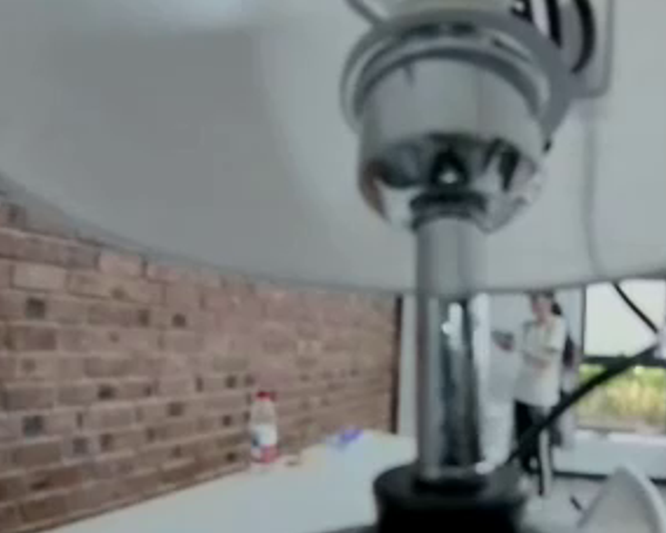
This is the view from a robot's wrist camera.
> Estimate how far from the lens the spot at pixel (556,489) is. Measure in millimetres. Number only.
1897
> Estimate how far from the lens the spot at pixel (216,360) is. Measure in millimetres. Number only.
1039
> Estimate how far from the lens the spot at pixel (467,81) is. Measure in millimetres. Number only.
72
> Estimate how far from the lens the spot at pixel (172,447) is. Measure in millimetres. Number only.
874
> Estimate how far from the lens the spot at pixel (531,395) is. Measure in millimetres. Number only.
1838
> Estimate how far from the lens the spot at pixel (575,315) is. Measure in millimetres. Number only.
2431
> From this vantage point, how far off is the spot at pixel (238,381)? Measure in millimetres. Number only.
1089
